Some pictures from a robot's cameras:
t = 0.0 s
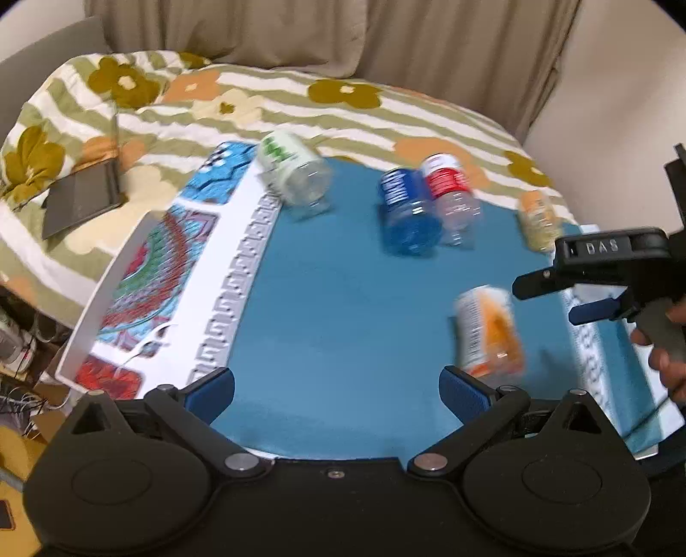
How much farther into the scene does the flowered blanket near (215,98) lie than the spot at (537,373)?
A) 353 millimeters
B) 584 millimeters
B) 584 millimeters
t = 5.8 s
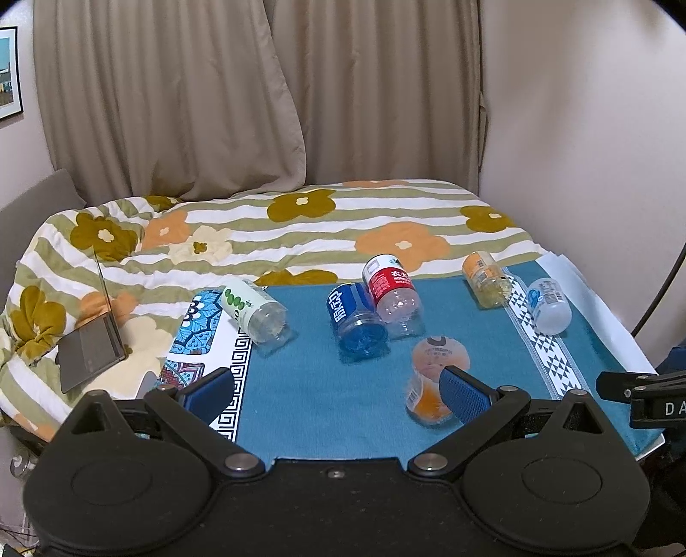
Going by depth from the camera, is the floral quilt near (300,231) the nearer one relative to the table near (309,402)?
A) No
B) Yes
A) No
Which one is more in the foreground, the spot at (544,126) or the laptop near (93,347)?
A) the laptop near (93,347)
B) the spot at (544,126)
A) the laptop near (93,347)
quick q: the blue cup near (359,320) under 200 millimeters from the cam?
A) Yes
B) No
B) No
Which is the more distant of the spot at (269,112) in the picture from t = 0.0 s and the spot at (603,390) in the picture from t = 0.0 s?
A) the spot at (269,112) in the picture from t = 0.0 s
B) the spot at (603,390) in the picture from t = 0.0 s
A) the spot at (269,112) in the picture from t = 0.0 s
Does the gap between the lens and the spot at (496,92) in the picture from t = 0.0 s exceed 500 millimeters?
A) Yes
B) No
A) Yes
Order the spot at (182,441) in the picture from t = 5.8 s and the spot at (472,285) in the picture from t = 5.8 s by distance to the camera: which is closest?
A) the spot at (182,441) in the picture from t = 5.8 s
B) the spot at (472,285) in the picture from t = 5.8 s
A) the spot at (182,441) in the picture from t = 5.8 s
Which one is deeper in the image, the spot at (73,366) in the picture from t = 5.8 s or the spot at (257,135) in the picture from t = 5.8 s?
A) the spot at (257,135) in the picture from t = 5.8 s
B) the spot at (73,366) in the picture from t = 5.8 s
A) the spot at (257,135) in the picture from t = 5.8 s
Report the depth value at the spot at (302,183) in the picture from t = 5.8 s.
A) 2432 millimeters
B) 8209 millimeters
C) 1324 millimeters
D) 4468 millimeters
C) 1324 millimeters
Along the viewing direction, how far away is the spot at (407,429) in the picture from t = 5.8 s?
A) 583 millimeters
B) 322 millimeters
B) 322 millimeters
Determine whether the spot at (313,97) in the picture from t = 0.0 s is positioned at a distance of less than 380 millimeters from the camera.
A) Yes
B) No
B) No
